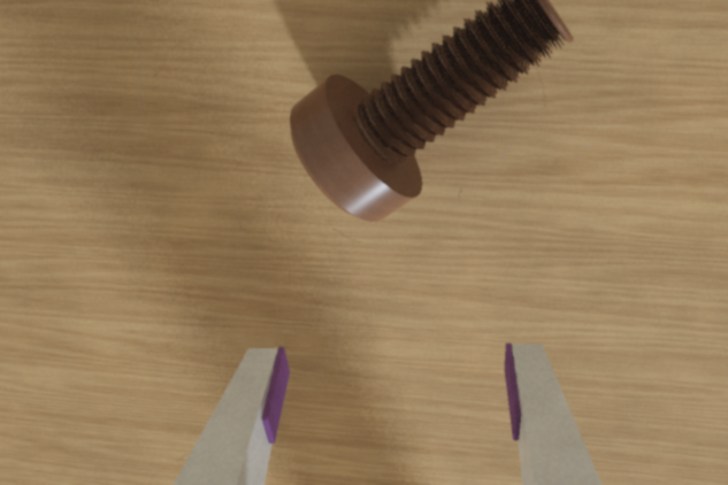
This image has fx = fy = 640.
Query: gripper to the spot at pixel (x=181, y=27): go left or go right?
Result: With the gripper as reference, the spot at pixel (x=181, y=27) sits to the left.
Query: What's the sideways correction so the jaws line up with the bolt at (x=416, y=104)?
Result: The side offset from the fingertips to the bolt at (x=416, y=104) works out to 0.4 centimetres right.
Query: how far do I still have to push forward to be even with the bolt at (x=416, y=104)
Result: The approach depth from the fingertips to the bolt at (x=416, y=104) is about 4.4 centimetres.
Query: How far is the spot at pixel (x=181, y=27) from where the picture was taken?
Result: Seen from the camera, the spot at pixel (x=181, y=27) lies at a depth of 17.7 centimetres.
